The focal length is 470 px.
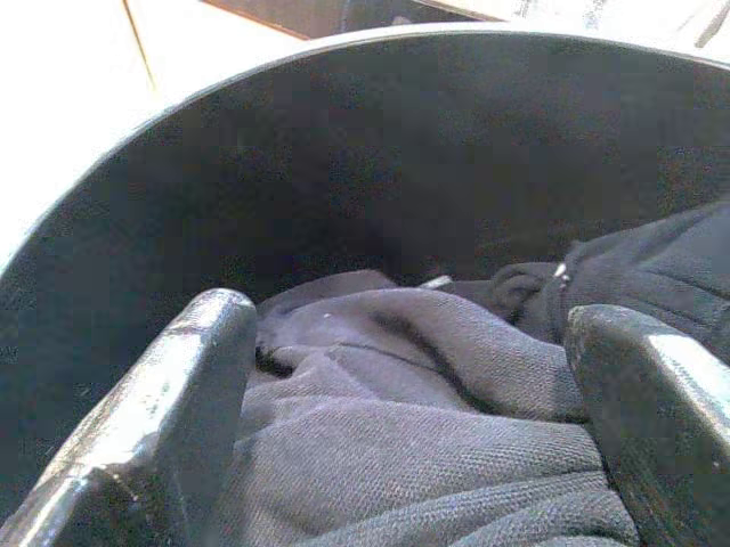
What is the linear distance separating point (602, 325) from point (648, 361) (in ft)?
0.053

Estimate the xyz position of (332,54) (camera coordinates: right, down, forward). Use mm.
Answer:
(-13, -76, 160)

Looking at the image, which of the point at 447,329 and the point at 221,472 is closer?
the point at 221,472

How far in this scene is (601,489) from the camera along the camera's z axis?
3.24 inches

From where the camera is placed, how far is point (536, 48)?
0.566 ft

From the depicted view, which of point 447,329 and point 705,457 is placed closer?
point 705,457

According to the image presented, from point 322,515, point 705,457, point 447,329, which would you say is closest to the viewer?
point 705,457

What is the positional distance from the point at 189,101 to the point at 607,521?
153mm

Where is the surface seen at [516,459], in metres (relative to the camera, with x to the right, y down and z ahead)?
(0.028, 0.035, 0.087)

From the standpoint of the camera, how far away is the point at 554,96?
187 millimetres

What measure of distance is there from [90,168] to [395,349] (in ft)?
0.343

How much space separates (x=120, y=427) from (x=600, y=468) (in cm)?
8.3

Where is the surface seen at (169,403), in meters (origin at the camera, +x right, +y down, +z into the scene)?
(-0.027, 0.018, 0.062)

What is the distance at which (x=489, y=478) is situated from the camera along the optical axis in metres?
0.085

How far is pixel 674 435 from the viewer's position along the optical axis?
68mm

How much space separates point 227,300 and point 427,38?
4.97 inches

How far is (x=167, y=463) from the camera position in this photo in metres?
0.060

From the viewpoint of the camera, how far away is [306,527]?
0.285 ft

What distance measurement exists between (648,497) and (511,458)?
0.073 feet

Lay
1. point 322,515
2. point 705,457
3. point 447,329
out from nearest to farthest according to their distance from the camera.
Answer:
point 705,457
point 322,515
point 447,329

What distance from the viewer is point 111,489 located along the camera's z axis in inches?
2.11

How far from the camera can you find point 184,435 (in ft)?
0.210

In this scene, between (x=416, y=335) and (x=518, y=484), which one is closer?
(x=518, y=484)
